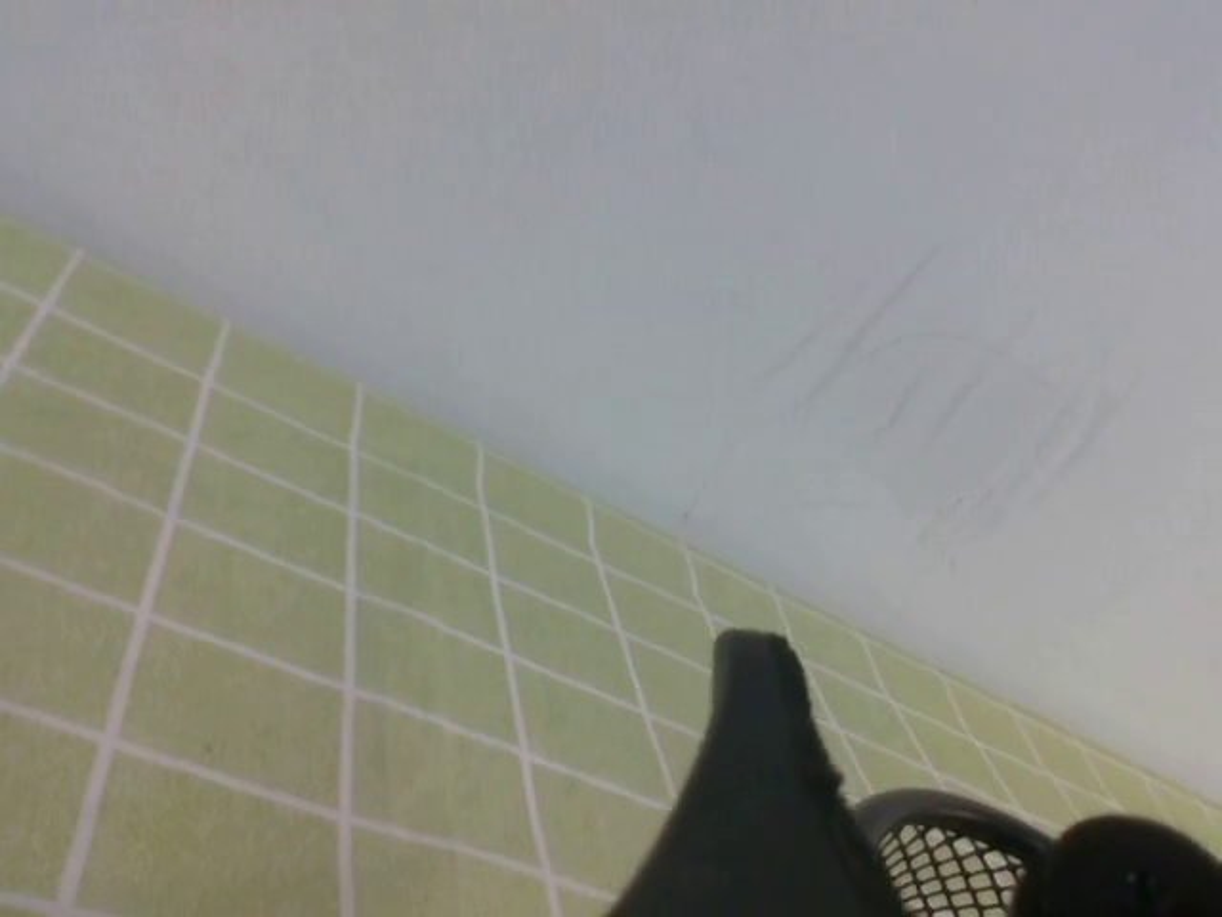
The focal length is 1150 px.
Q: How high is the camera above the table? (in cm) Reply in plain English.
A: It's 16 cm up.
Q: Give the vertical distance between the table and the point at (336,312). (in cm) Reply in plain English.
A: Its height is 2 cm.
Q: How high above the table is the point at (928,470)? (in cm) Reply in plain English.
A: It's 8 cm up.
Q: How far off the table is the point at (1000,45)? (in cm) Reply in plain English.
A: It's 22 cm up.
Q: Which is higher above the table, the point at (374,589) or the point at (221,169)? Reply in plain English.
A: It's the point at (221,169).
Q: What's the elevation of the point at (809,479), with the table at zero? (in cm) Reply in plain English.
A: Its height is 5 cm.
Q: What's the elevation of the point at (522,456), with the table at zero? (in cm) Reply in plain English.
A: It's 0 cm up.
